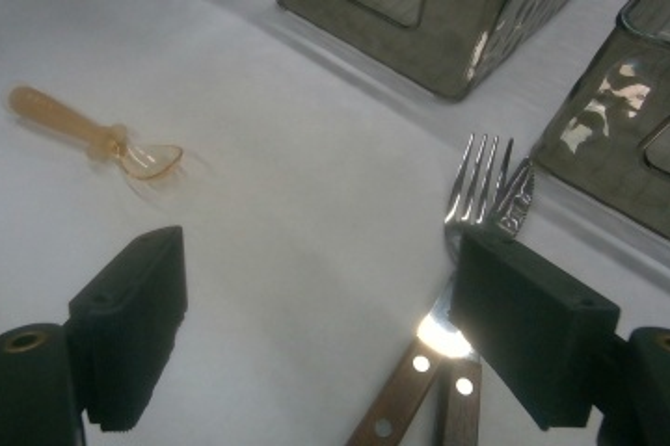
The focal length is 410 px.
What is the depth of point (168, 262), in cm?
8.6
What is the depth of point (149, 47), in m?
0.271
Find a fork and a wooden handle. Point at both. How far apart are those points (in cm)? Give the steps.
Fork: pixel (440, 342), depth ~ 15.7 cm
Wooden handle: pixel (391, 420), depth ~ 14.4 cm
Gap across the image ~ 3.3 cm
Depth gap = 15.7 - 14.4 = 1.3 cm
Straight-line distance = sqrt(gap across the image**2 + depth gap**2) = sqrt(3.3**2 + 1.3**2) = 3.5 cm
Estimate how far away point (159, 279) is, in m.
0.081
